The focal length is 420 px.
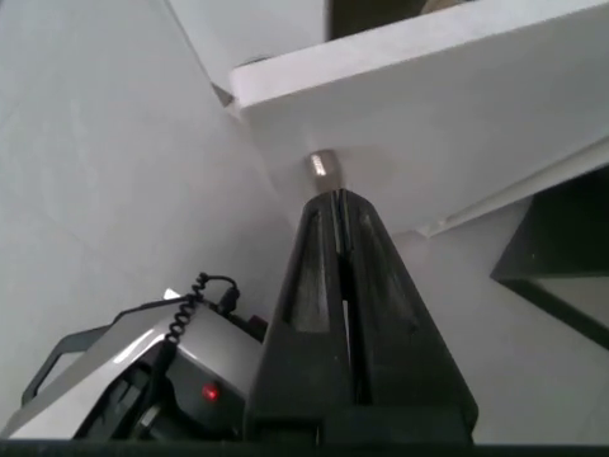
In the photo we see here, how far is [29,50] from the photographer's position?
3.716ft

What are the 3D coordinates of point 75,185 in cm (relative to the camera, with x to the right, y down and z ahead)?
(-58.3, -10.8, 105.7)

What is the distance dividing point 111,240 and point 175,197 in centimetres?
19.4

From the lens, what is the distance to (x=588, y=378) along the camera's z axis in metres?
0.857

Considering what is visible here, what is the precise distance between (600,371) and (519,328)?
181 mm

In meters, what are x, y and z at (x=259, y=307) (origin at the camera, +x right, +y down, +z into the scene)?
(-0.104, 0.182, 0.955)

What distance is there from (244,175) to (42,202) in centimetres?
53.4

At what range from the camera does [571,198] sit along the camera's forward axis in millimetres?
730

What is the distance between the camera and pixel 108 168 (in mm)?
1049

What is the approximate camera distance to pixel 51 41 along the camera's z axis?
1.126 metres

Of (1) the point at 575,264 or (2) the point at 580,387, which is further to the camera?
(2) the point at 580,387

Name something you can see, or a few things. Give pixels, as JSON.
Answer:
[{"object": "white door", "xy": [477, 76]}]

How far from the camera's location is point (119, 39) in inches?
43.21

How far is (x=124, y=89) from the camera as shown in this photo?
1076mm

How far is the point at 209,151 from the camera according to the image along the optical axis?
102.0 cm

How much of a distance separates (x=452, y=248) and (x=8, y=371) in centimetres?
111.3
